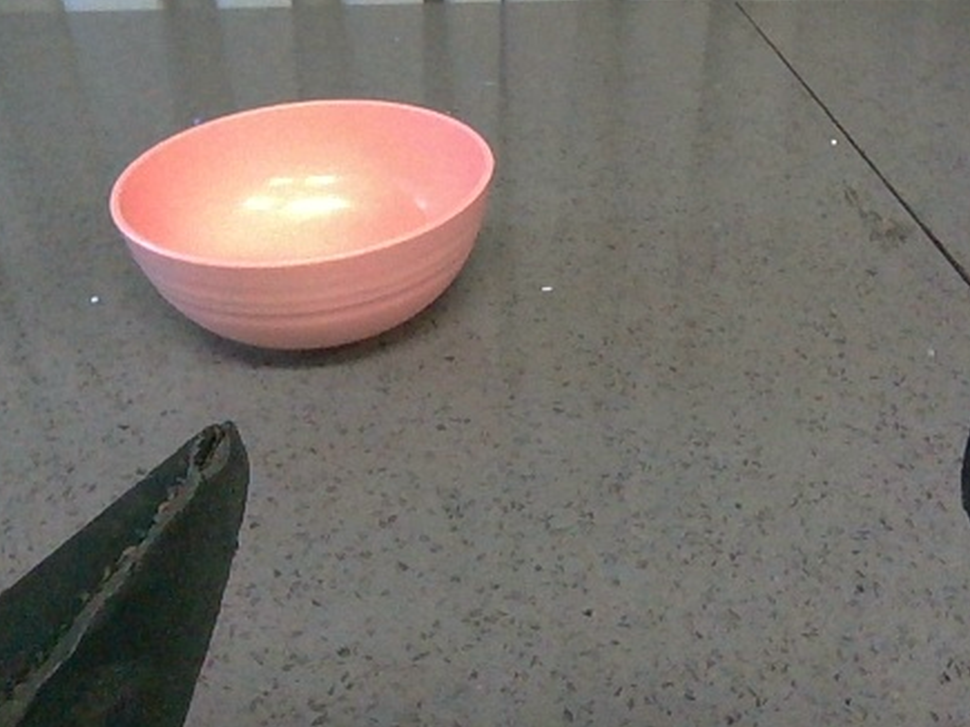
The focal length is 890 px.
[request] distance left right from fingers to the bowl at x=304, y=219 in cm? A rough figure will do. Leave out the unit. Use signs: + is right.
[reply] -10
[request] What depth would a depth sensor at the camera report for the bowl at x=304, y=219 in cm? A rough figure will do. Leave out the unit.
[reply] 39
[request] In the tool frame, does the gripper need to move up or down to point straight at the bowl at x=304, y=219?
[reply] down
